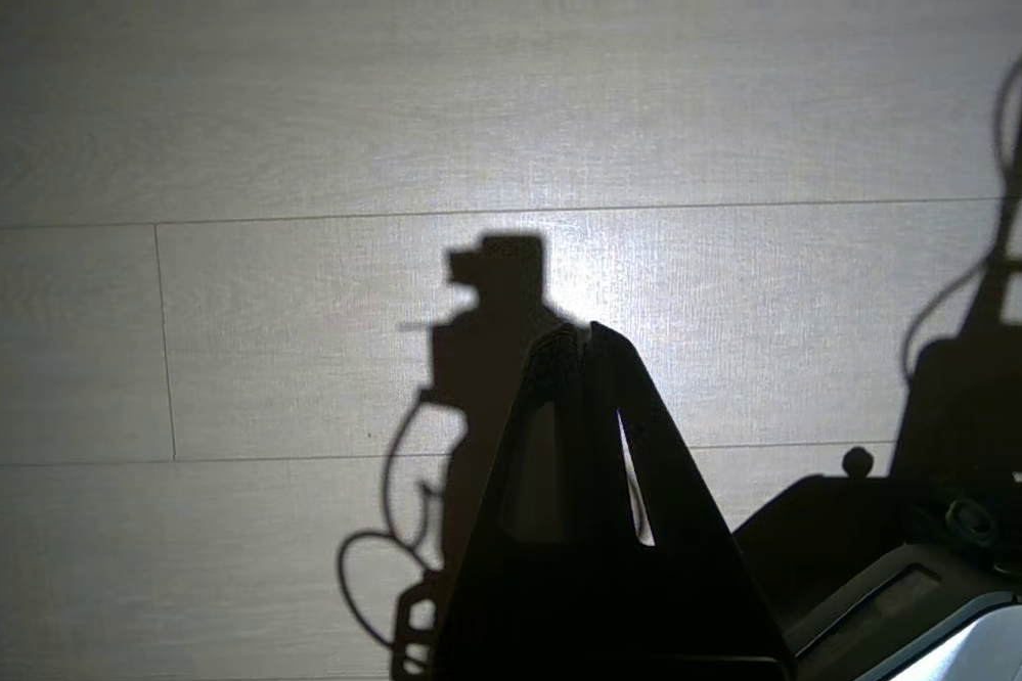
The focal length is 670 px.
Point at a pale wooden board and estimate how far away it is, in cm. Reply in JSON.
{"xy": [12, 322], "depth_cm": 55.1}
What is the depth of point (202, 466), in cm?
56.4
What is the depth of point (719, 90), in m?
0.52
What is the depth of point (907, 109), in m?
0.52
